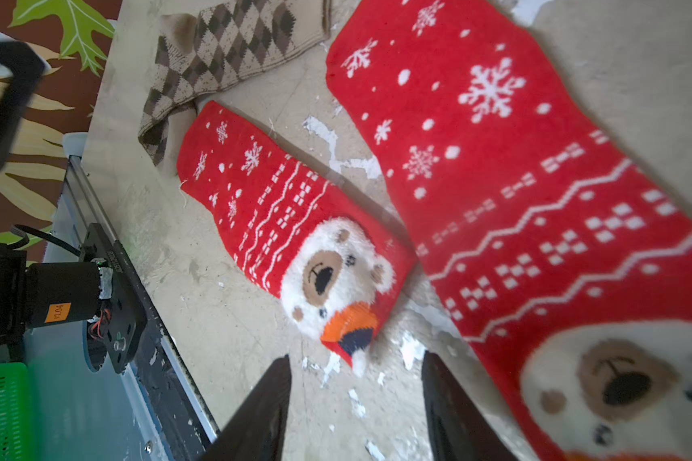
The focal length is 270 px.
Operator: left or right of the gripper, the orange label? Answer in JSON.
Robot: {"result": "left"}
Operator: How deep is the orange label relative to the fingertips, in the gripper's pointing direction? Report lengths in cm. Answer in JSON.
Robot: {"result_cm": 14.5}
